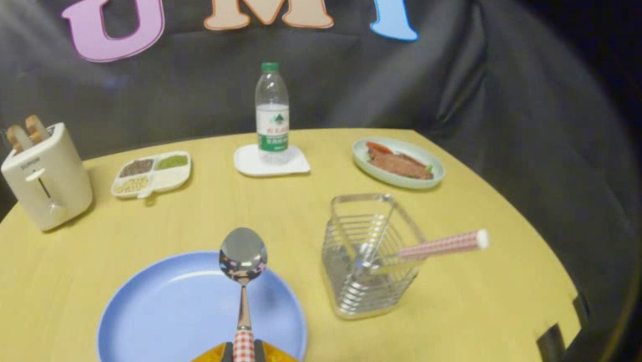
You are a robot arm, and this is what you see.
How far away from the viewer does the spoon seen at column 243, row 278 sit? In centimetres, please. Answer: Approximately 17.7 centimetres.
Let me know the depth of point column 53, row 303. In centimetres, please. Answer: The camera is 19.0 centimetres from point column 53, row 303.
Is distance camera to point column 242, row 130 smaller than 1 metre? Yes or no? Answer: Yes.
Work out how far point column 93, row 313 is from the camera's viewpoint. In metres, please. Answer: Point column 93, row 313 sits about 0.198 metres away.
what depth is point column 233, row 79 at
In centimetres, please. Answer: Maybe 64.8 centimetres.
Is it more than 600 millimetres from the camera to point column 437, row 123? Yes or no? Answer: Yes.
